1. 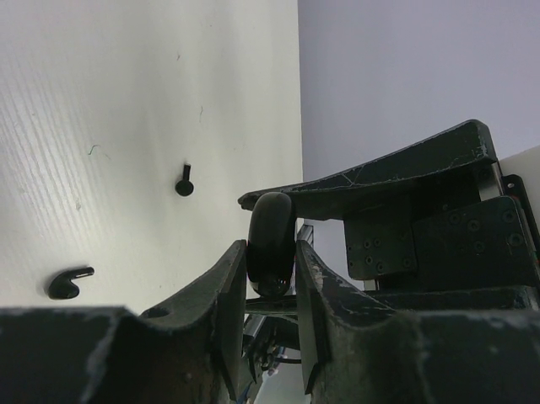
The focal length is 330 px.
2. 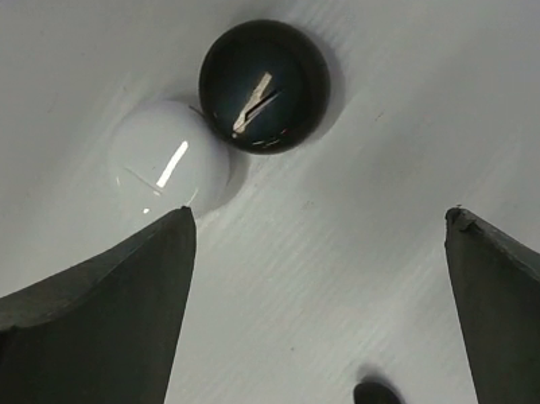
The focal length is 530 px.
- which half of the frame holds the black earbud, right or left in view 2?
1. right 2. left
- 1
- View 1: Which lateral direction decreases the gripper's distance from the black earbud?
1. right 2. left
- 2
